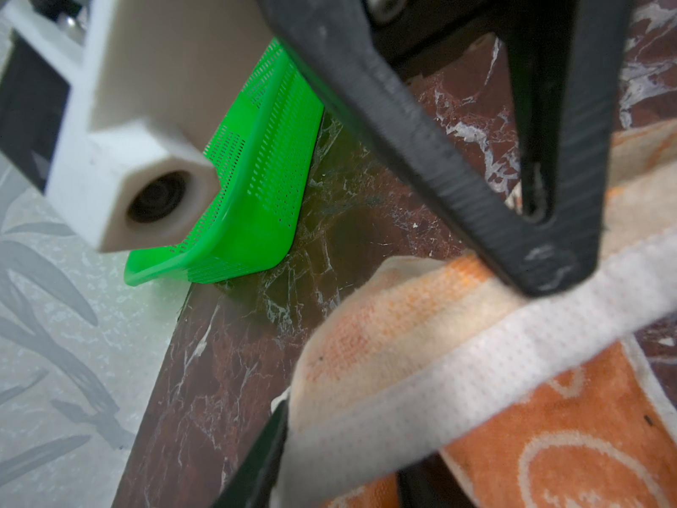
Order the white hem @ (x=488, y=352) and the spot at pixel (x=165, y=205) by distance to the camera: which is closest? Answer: The white hem @ (x=488, y=352).
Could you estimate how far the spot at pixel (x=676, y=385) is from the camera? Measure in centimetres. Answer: Approximately 11.2 cm.
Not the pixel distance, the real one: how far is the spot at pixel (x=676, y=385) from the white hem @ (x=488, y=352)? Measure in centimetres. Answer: About 11.8 cm apart.
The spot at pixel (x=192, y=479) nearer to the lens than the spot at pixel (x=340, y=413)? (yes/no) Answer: no
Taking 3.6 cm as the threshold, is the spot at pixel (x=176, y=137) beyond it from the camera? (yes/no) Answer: yes
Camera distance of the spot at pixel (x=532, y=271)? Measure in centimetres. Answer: Roughly 5.9 cm from the viewpoint.
